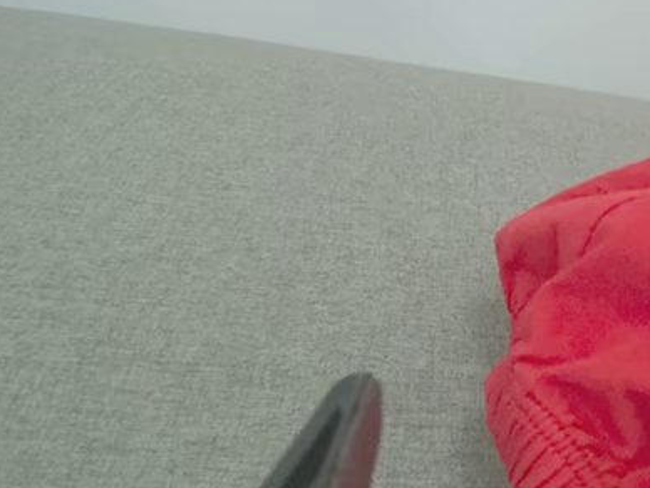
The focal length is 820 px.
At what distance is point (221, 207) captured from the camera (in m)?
0.287

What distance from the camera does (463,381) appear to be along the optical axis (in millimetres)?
218

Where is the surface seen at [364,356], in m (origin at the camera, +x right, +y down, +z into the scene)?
(0.011, 0.031, 0.226)

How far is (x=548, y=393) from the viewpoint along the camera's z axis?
15.2 centimetres

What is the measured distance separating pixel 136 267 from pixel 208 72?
0.519ft

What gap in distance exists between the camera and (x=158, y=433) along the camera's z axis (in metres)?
0.205

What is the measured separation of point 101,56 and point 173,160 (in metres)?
0.112

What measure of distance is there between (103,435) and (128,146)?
14.2cm

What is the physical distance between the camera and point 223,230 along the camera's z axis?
0.907 feet

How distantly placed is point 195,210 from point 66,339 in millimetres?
68

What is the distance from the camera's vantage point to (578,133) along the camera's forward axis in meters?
0.361

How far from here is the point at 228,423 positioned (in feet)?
0.679

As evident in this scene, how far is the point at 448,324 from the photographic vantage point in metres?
0.237

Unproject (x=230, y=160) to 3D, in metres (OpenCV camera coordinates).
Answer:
(-0.032, -0.029, 0.317)

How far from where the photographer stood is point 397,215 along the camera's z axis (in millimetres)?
287

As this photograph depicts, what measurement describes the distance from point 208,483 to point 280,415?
0.026 metres

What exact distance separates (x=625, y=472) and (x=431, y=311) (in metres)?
0.107

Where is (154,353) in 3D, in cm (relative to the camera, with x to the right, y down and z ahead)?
(-4.3, 2.9, 22.8)
